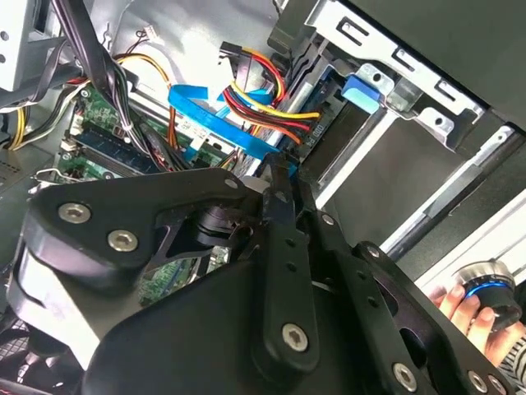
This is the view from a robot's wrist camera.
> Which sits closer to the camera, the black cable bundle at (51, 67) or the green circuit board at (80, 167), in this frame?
Closer: the black cable bundle
